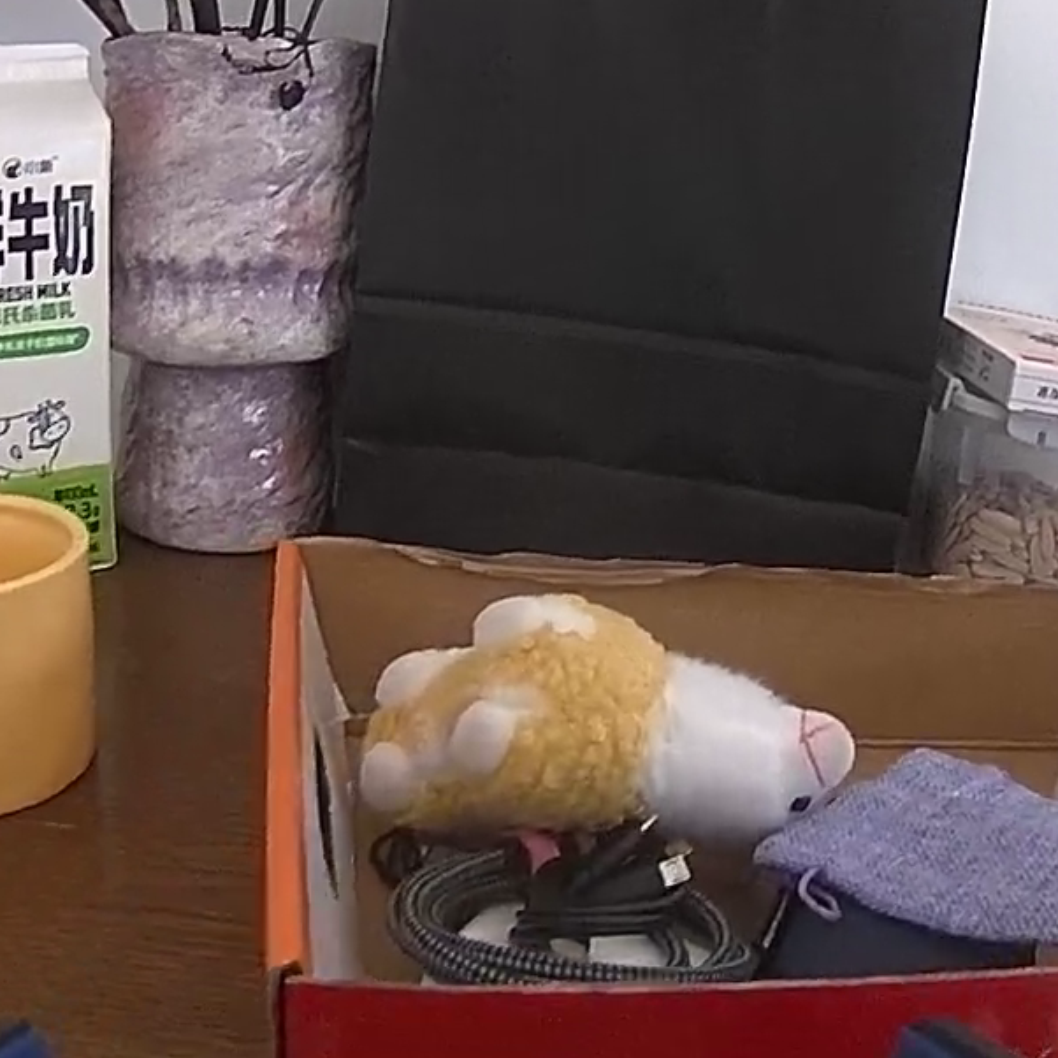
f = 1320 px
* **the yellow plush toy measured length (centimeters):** 13.1
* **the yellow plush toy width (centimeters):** 5.6
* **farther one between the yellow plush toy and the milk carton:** milk carton
